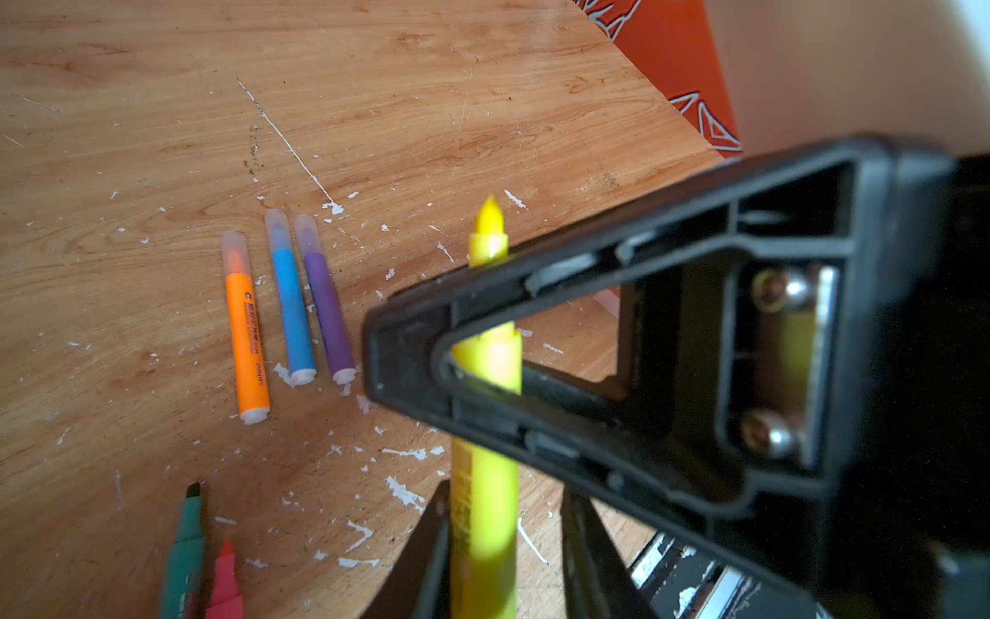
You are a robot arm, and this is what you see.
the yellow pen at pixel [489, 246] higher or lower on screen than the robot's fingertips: higher
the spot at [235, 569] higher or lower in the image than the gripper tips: lower
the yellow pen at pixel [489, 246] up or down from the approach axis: up
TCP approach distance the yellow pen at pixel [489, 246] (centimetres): 0.5
